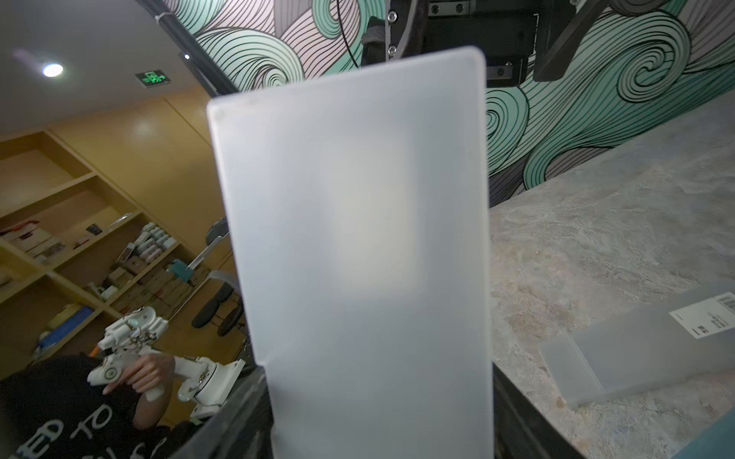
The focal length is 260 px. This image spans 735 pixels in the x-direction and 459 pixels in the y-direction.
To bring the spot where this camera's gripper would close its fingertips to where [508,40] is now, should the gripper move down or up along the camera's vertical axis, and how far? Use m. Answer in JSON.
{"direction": "up", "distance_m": 0.186}

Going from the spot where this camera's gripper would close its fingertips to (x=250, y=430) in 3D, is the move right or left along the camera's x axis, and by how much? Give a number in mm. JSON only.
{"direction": "left", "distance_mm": 36}

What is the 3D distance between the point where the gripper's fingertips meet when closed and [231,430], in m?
0.047

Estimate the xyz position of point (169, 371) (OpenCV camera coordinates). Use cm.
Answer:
(-58.6, 38.9, 74.2)

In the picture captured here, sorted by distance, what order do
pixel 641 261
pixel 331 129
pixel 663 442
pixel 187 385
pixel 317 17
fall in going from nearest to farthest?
pixel 331 129
pixel 663 442
pixel 641 261
pixel 317 17
pixel 187 385

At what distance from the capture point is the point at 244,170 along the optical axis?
6.7 cm

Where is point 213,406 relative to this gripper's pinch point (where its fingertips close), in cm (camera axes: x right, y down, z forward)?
(-45.7, 43.1, 64.4)

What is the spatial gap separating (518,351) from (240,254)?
0.435m

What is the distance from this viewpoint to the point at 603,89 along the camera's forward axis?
53.5 cm

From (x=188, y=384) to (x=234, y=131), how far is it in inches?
37.82

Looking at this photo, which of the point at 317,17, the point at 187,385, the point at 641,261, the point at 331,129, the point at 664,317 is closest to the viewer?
the point at 331,129

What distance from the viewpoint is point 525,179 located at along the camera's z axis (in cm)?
65.0

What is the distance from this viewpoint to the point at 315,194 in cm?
6.6

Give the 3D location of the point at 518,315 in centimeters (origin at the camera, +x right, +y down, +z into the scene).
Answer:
(23.7, 13.4, 42.0)

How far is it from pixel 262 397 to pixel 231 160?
0.067 meters

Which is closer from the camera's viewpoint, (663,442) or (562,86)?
(663,442)

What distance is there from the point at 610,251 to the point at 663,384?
178 mm

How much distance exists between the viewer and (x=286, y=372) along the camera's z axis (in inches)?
3.18

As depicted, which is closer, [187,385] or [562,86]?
[562,86]

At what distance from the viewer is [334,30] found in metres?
0.546

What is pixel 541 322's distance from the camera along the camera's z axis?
15.38 inches

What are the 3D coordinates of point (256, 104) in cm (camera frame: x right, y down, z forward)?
(-2.8, -2.8, 6.3)

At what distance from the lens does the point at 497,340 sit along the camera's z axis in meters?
0.414

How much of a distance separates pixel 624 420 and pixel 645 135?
48.3 cm

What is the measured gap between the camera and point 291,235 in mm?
70

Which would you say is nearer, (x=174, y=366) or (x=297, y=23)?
(x=297, y=23)

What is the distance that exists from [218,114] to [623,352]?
0.449 m
